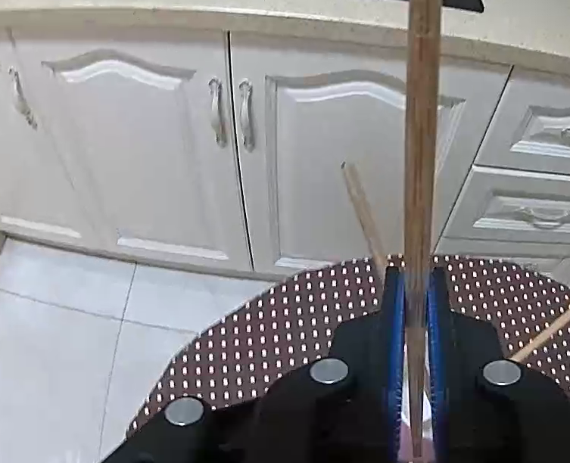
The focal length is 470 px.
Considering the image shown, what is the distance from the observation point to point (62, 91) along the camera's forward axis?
71.4cm

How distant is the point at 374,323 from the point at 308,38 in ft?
1.788

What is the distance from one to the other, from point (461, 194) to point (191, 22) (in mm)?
545

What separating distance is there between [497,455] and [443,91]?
62.4cm

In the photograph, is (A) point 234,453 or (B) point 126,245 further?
(B) point 126,245

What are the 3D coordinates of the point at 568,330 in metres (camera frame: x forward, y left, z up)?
(0.388, -0.266, -0.106)

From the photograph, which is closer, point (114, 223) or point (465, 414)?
point (465, 414)

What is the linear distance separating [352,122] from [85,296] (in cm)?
88.1

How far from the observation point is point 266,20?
1.813 ft

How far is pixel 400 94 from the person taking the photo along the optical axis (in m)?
0.629

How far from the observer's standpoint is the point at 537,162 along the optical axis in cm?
70.3

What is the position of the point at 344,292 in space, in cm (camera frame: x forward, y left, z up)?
(42.6, -5.3, -5.6)

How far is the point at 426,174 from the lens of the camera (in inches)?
4.08

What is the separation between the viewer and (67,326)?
112.9 centimetres

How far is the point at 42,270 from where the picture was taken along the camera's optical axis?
1.211m

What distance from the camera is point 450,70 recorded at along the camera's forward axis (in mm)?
579

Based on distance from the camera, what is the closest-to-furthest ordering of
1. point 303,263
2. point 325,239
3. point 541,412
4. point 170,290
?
1. point 541,412
2. point 325,239
3. point 303,263
4. point 170,290

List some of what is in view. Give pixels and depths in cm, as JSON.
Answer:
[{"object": "dotted desk", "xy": [277, 342], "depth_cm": 40.0}, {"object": "dark wooden chopstick", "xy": [422, 122], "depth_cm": 10.2}]
